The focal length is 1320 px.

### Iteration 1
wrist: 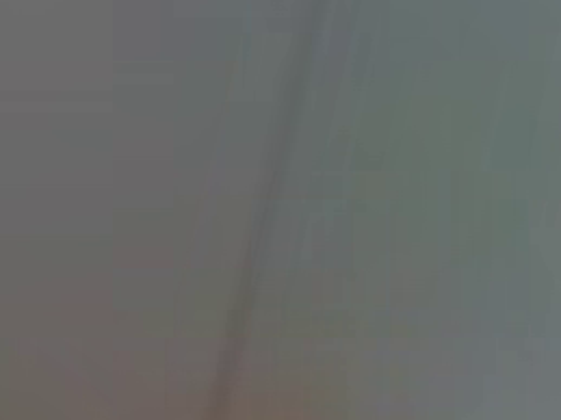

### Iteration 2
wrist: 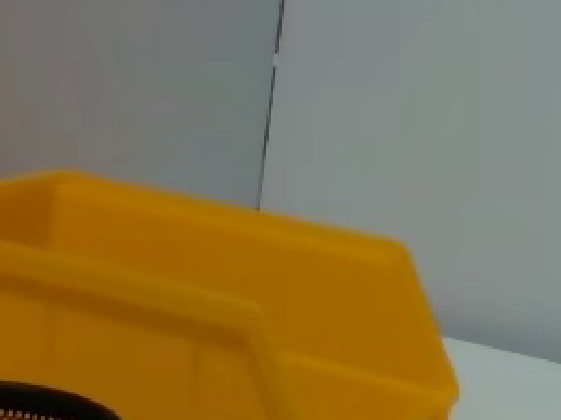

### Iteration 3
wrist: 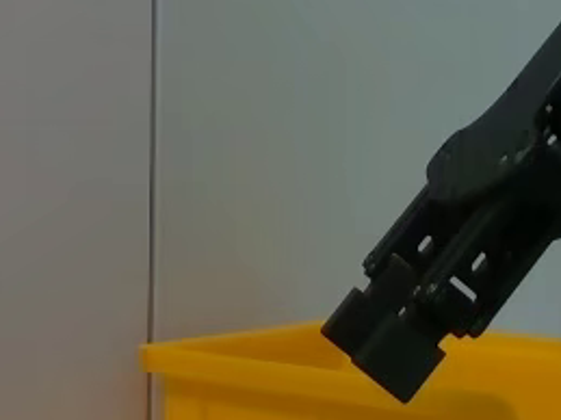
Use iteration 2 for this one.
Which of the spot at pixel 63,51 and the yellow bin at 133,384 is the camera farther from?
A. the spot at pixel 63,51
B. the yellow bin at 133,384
A
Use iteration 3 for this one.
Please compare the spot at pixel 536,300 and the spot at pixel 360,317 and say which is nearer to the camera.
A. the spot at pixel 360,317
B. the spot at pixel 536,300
A
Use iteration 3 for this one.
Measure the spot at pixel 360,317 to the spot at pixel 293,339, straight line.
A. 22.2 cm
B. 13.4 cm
A
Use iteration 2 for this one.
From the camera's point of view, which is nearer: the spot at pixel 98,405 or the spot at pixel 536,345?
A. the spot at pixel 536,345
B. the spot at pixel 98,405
B
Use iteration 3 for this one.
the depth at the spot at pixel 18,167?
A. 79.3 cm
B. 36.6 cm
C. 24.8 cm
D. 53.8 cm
D
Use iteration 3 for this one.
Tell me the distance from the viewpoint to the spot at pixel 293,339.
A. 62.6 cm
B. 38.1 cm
A
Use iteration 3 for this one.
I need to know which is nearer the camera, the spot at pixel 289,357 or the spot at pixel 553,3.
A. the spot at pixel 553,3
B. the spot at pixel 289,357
B
